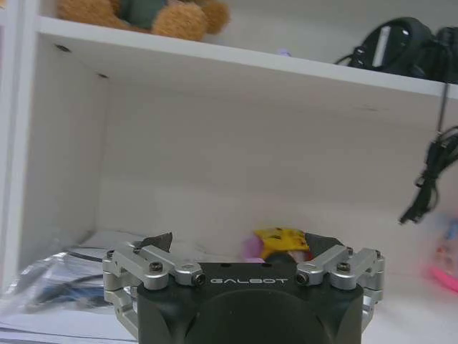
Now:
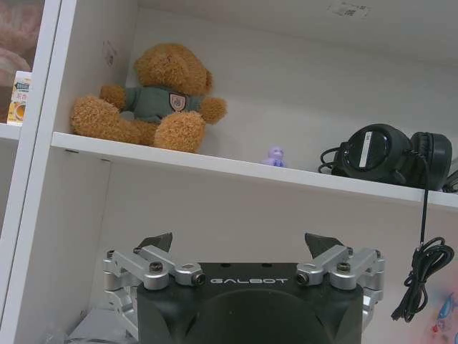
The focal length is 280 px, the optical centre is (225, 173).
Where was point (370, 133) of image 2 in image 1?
[388, 29]
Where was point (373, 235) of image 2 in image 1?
[383, 159]
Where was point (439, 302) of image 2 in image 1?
[445, 225]
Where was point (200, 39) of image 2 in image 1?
out of view
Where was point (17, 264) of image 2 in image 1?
[14, 158]
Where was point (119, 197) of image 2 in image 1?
[119, 119]
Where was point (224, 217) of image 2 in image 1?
[228, 139]
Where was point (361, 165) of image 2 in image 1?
[375, 64]
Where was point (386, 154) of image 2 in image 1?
[404, 48]
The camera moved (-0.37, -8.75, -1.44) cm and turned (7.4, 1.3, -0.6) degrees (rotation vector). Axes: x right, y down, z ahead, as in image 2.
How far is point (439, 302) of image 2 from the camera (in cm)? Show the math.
In image 1: (445, 225)
Lens distortion: small
Without the rotation = (445, 225) rotated by (-7.4, -1.3, 0.6) degrees = (441, 265)
Disparity in y = 265 - 302 = -37 px
Pixels from centre = 265 - 173 = 92 px
Depth = (focal length · move down - pixels from centre · move ahead) / disparity = (280 · (-8.75) - 92 · (-1.44)) / (-37) = (-2450 - (-132.48)) / (-37) = -2317.52 / (-37) = 62.6 cm
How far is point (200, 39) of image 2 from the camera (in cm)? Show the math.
In image 1: out of view, so can't triangulate
Depth by eye ≈ 60.0 cm
